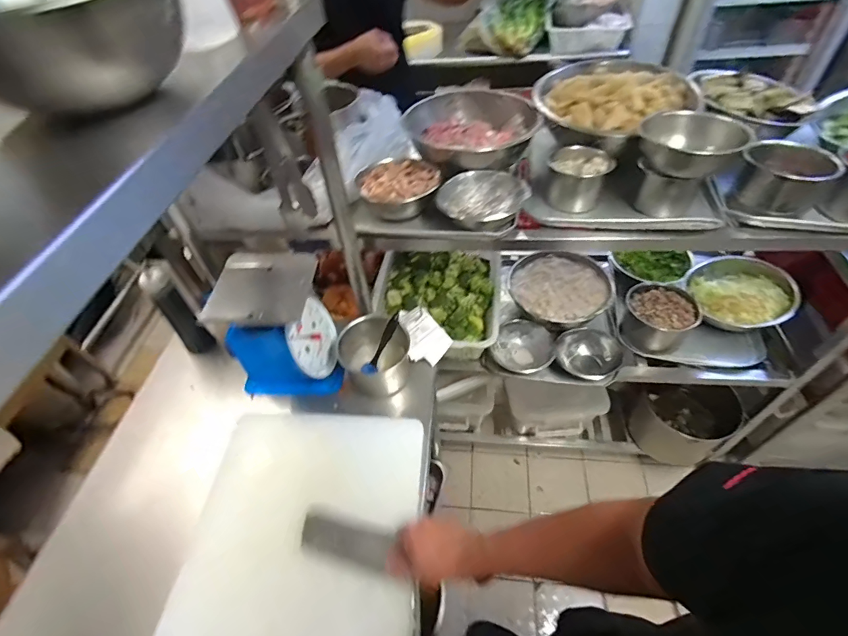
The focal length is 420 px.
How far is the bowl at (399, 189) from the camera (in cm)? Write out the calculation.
Endpoints: (355, 181), (442, 181)
Actual size ≈ 17.5 cm
Size in pixels = 442 - 355 = 87 px
Depth = focal length × actual size / size in pixels = 420 × 17.5 / 87 = 84.5 cm
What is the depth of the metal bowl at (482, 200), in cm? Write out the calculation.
Endpoints: (435, 195), (530, 195)
Actual size ≈ 18.5 cm
Size in pixels = 530 - 435 = 95 px
Depth = focal length × actual size / size in pixels = 420 × 18.5 / 95 = 81.8 cm
